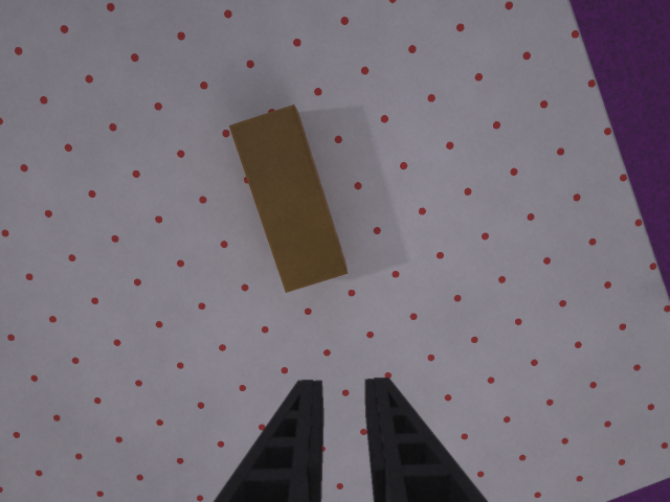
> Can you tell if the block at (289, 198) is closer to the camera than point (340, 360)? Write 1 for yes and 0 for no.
1
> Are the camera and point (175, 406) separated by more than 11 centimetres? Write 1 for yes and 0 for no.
1
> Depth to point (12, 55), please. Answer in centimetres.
~24.2 centimetres
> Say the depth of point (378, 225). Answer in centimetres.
~25.6 centimetres
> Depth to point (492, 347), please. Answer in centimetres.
~26.8 centimetres
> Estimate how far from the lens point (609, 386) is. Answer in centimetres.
~27.2 centimetres
